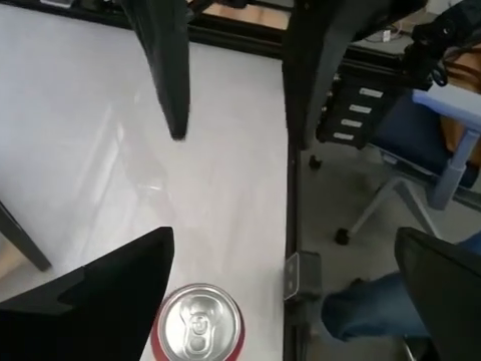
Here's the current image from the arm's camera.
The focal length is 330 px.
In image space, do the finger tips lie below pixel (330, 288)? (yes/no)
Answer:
No.
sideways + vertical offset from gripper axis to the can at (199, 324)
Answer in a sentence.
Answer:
It's 1.8 in left and 4.2 in down in the gripper's frame.
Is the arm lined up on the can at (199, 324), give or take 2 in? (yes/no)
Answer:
No
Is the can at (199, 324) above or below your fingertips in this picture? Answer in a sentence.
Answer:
The can at (199, 324) appears below the fingertips in the picture.
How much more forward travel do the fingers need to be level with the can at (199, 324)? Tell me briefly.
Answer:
Around 2.9 in forward.
